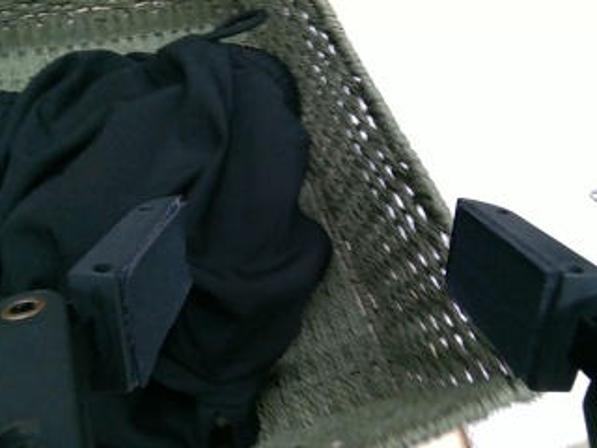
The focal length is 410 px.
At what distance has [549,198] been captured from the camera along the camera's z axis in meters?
0.32

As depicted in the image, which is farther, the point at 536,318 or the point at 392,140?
the point at 392,140

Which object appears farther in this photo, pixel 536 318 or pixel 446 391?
pixel 446 391

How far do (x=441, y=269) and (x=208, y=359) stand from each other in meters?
0.11

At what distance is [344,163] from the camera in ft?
0.80

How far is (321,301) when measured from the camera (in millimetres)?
258

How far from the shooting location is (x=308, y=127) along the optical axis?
10.98 inches

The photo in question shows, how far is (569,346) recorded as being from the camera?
76 mm

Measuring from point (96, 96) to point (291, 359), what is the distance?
181mm

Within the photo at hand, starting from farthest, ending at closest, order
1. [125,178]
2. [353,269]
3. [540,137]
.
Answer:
1. [540,137]
2. [353,269]
3. [125,178]

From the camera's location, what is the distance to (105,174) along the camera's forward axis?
17.1 cm

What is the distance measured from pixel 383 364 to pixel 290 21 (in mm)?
229

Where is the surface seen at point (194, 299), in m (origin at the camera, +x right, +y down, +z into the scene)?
(-0.046, 0.033, 0.178)

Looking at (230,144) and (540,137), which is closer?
(230,144)

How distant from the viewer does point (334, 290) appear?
262mm

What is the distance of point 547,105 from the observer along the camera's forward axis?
370mm

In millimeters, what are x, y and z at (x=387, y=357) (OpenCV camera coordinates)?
(54, 82, 249)

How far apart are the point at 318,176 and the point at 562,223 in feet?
0.62

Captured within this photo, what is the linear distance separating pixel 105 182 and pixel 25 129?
6.3 cm

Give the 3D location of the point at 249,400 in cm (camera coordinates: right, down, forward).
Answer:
(-2.4, 8.6, 19.6)

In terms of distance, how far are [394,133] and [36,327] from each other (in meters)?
0.17

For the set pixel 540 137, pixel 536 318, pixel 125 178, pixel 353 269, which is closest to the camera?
pixel 536 318

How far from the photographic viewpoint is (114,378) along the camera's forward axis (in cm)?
7.7
